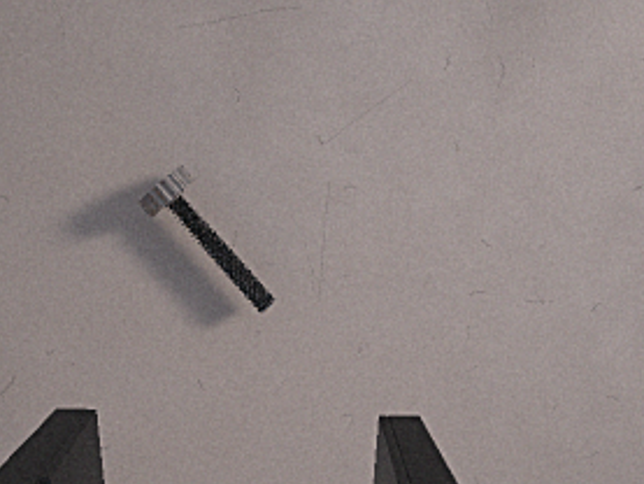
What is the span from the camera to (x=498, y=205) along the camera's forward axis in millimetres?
227

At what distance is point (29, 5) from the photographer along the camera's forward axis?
0.181 meters

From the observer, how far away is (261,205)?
0.203 m

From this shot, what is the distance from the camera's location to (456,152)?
221 millimetres

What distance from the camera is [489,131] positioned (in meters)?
0.223

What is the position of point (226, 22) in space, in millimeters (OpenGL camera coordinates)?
(-33, 73, -196)

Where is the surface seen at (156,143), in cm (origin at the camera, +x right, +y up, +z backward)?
(-5.7, 3.3, -19.3)

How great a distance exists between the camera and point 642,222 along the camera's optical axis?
0.799 ft

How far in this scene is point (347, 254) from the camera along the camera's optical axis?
0.698 ft

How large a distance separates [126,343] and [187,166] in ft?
0.219

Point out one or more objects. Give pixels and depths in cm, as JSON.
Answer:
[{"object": "bolt", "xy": [212, 243], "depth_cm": 18.7}]

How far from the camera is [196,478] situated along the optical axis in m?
0.204
